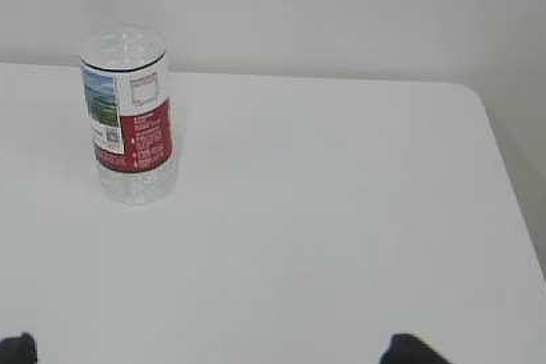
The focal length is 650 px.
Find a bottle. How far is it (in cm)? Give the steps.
Pixel: (123, 52)
Endpoints: (81, 67), (167, 59)
Span in pixels = sqrt((167 - 81)^2 + (67 - 59)^2) = 86 px
Physical span ≈ 5.9 cm
Distance from the camera = focal length * physical span / span in pixels = 650 * 5.9 / 86 = 44.6 cm
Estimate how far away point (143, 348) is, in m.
0.420
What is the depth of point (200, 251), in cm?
48.1
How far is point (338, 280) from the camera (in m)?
0.462
